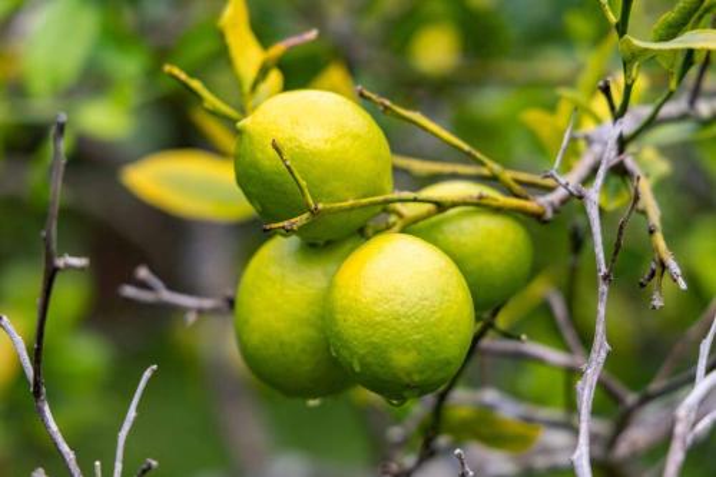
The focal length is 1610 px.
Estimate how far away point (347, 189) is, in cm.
63.7
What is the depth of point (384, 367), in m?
0.613
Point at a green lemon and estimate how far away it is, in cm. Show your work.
Position in the image: (400, 317)
Opposite edges: (387, 234), (411, 396)
Span in the image = sqrt((411 - 387)^2 + (396 - 234)^2) = 164 px
Actual span: about 6.2 cm
Distance from the camera = focal length * actual span / span in the image = 1610 * 6.2 / 164 = 60.9 cm
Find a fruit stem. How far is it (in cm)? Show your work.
Position in the image: (410, 198)
Opposite edges: (264, 227), (539, 204)
Span in the image = sqrt((539 - 264)^2 + (227 - 204)^2) = 276 px
Actual span: about 11.4 cm
Distance from the camera = focal length * actual span / span in the image = 1610 * 11.4 / 276 = 66.5 cm
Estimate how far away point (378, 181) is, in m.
0.648
